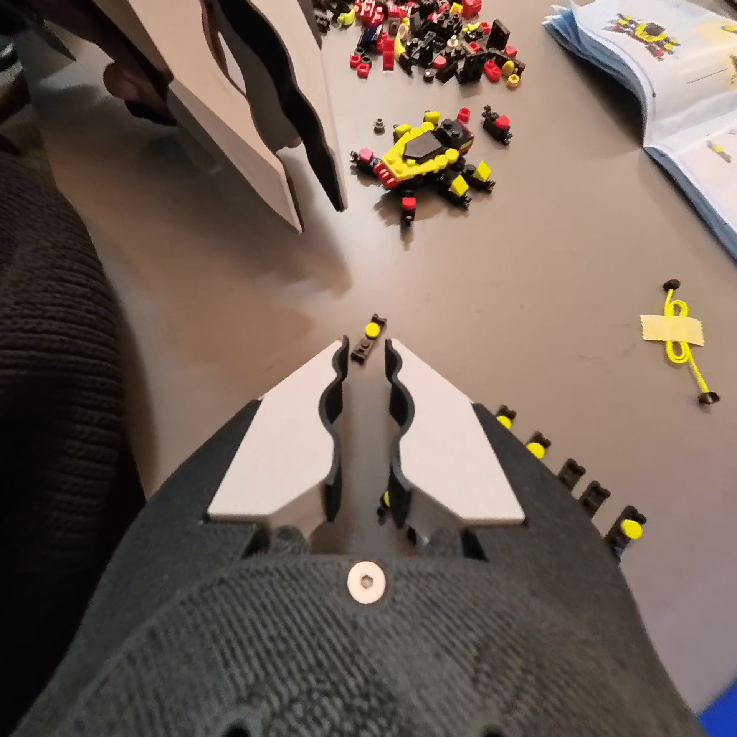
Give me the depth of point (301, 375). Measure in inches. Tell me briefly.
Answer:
The picture puts point (301, 375) at a depth of 4.1 inches.
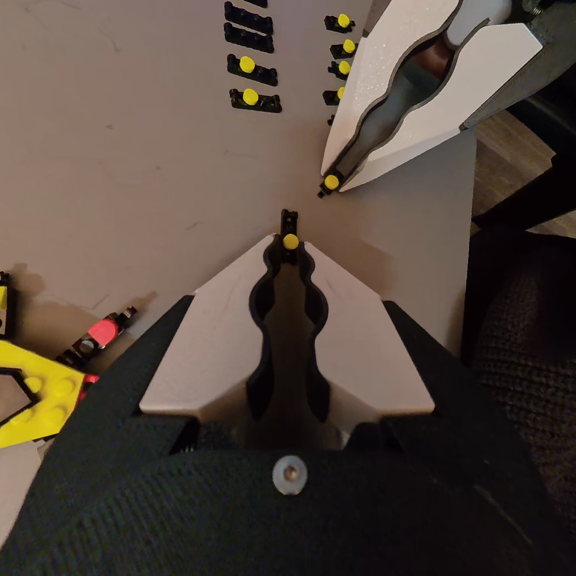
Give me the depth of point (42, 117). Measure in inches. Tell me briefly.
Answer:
The picture puts point (42, 117) at a depth of 4.8 inches.
